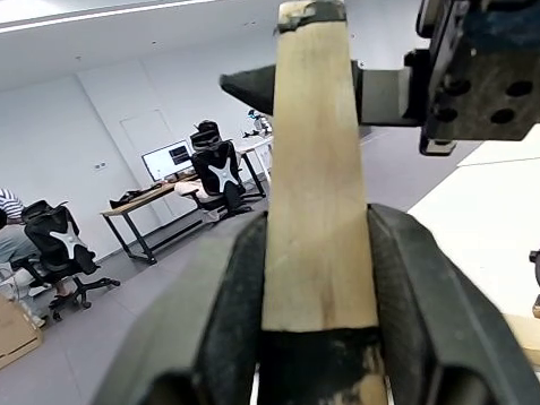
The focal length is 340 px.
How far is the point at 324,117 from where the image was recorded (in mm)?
106

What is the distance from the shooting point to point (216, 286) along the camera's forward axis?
63mm

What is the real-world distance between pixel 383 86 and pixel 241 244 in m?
0.125

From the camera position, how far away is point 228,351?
0.200ft

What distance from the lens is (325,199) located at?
0.304 ft

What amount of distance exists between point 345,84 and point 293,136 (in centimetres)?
2.7

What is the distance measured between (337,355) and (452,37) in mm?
95

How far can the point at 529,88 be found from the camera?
0.322ft

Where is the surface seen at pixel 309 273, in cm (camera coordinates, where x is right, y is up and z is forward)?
(1.0, -1.7, 8.3)

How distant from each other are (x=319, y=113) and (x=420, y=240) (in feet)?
0.177

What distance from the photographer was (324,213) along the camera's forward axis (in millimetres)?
91

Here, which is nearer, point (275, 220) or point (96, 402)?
point (96, 402)

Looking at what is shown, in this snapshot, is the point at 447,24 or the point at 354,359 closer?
the point at 354,359

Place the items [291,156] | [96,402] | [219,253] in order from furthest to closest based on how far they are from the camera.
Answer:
1. [291,156]
2. [219,253]
3. [96,402]

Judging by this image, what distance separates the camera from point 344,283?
0.267ft

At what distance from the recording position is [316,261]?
85 millimetres

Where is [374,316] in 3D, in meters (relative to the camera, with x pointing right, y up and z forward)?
(0.024, -0.026, 0.077)

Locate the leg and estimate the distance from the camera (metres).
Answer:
(317, 173), 0.097 metres
